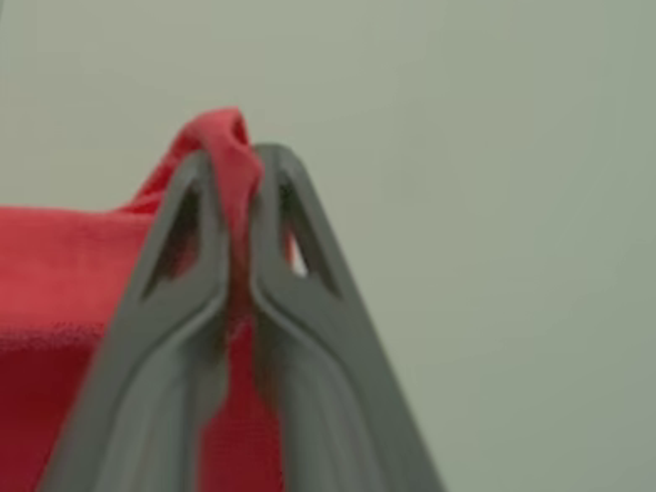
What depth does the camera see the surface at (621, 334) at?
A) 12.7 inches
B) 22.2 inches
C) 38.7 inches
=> B)
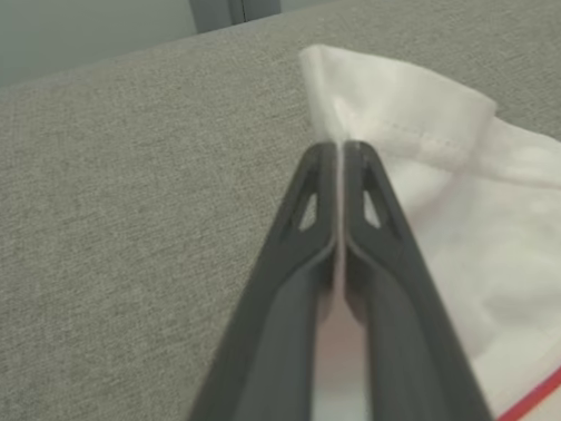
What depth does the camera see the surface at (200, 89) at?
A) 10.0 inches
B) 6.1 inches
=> A)
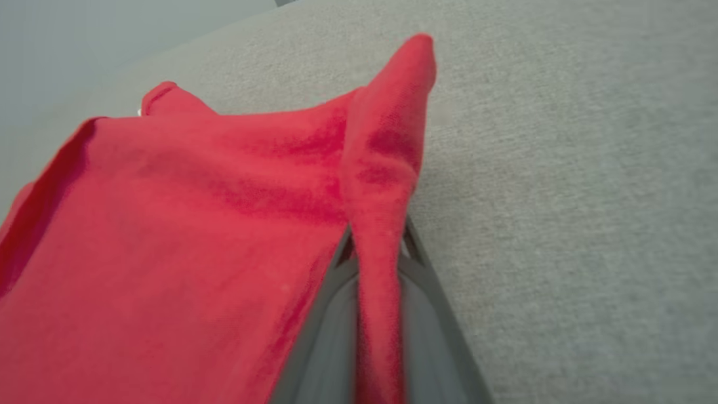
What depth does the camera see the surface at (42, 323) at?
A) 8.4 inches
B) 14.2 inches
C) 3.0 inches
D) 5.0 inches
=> D)
